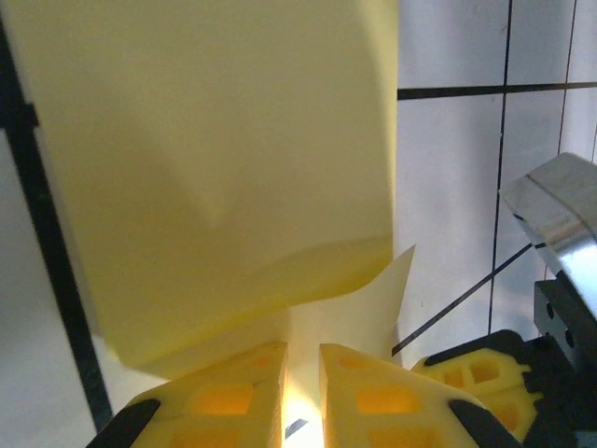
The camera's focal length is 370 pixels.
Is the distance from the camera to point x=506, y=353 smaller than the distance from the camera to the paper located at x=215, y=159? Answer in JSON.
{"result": false}

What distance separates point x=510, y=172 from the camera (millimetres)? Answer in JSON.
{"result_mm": 204}

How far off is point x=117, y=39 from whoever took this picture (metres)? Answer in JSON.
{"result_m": 0.069}

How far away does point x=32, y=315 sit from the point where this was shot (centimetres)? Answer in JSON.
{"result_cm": 6.7}

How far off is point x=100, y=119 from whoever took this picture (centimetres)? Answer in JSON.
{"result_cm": 6.9}

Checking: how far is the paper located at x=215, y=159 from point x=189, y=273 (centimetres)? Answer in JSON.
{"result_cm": 2.7}

